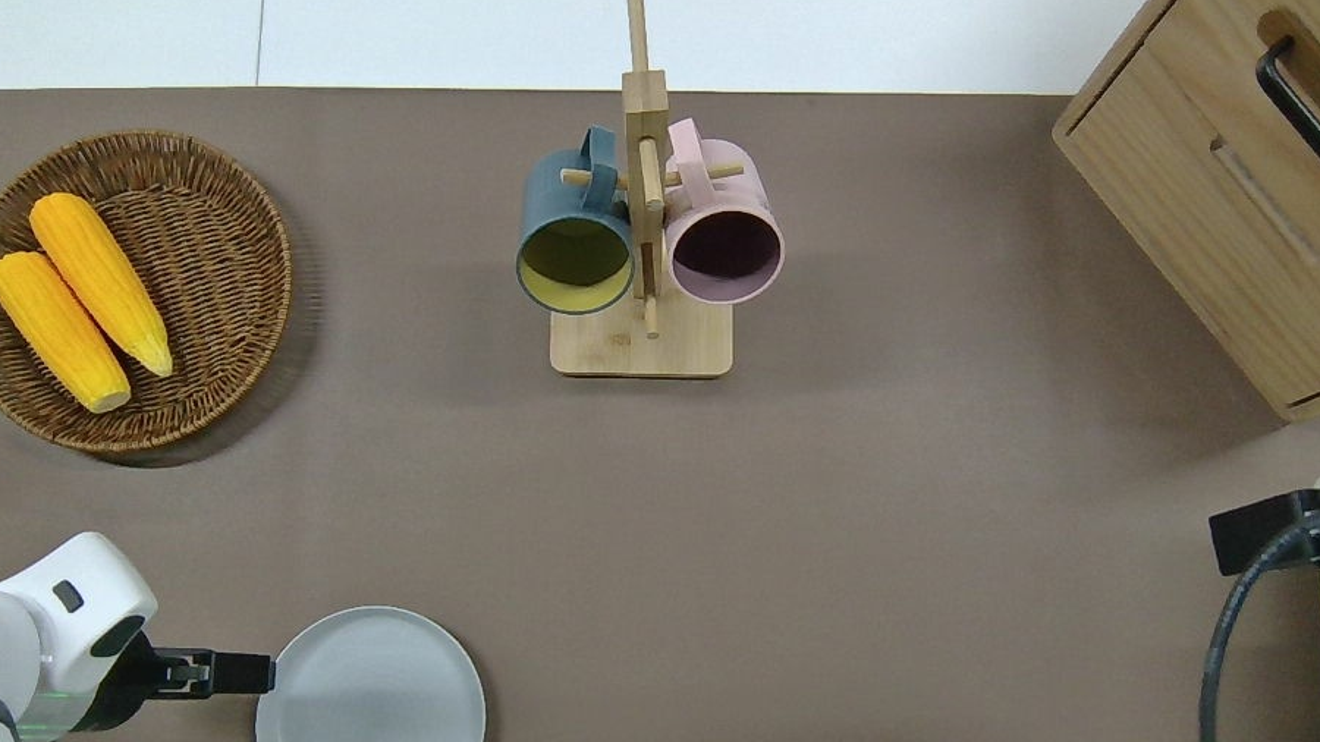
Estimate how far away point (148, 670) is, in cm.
65.1
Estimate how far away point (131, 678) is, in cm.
63.7
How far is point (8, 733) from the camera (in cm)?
51.2
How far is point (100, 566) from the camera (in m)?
0.591
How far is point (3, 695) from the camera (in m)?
0.538
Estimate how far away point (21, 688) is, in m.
0.549
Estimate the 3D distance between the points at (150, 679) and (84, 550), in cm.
10.5
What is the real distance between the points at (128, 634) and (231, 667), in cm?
9.9
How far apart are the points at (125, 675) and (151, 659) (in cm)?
2.6
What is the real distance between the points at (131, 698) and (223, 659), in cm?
5.8
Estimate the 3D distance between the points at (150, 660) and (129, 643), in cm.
1.9
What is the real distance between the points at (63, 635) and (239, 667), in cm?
13.2
